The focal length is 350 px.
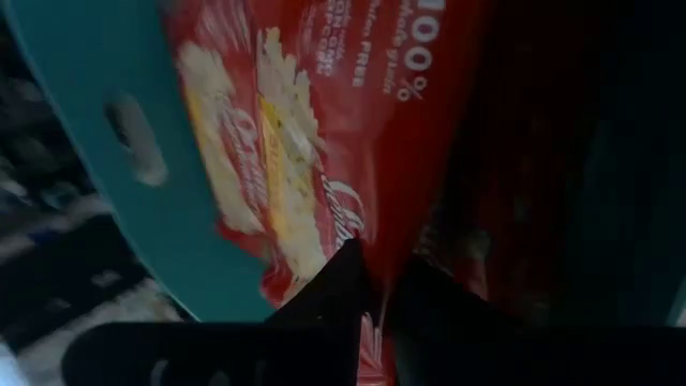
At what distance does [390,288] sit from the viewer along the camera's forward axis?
85mm

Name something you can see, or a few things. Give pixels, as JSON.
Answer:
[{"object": "bag", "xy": [323, 129]}]

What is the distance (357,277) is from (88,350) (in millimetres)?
54

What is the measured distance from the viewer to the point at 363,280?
0.084 m

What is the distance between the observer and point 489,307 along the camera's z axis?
6.4cm

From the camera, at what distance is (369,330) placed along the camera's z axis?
3.44 inches

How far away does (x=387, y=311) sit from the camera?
8.7cm

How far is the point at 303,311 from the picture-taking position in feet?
0.202

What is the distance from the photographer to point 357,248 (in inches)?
3.77

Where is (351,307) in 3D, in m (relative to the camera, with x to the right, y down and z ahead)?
(0.001, 0.020, 0.064)

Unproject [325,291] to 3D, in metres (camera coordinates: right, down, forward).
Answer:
(-0.004, 0.019, 0.070)

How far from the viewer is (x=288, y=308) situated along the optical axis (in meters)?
0.063
